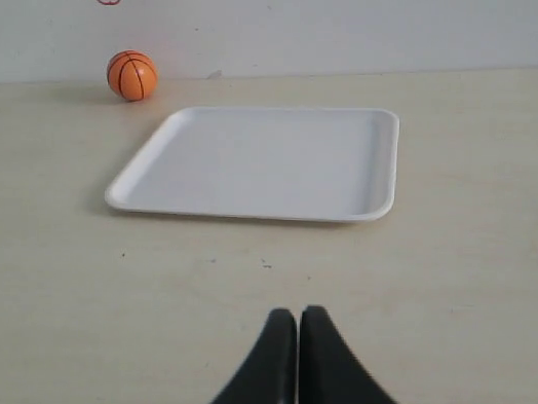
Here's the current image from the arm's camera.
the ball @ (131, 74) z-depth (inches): 24.4
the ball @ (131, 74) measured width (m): 0.059
